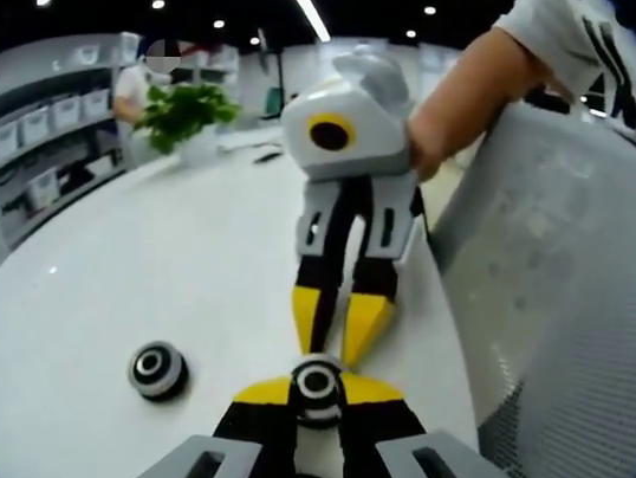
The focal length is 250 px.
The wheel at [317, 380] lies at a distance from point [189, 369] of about 9 cm.
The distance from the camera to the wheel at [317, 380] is 12 cm.
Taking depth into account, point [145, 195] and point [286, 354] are 58 cm apart.
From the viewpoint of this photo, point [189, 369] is 14 cm away.
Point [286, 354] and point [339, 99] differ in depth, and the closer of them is point [339, 99].
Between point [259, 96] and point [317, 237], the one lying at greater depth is point [259, 96].
